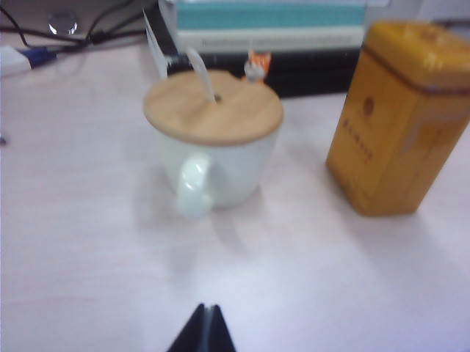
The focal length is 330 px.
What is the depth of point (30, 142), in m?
0.323
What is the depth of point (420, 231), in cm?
27.4
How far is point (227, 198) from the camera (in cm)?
26.3
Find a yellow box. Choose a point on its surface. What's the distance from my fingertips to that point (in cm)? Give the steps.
Where the fingertips would meet: at (208, 310), depth ≈ 9.5 cm
Yellow box: at (405, 115), depth ≈ 22.5 cm
Ahead = object depth − fingertip depth = 22.5 − 9.5 = 13.0 cm
Right of the fingertips ≈ 12.0 cm
Down from the fingertips ≈ -7.9 cm
Straight-line distance = √(ahead² + right² + down²) = √(13.0² + 12.0² + (-7.9)²) = 19.4 cm
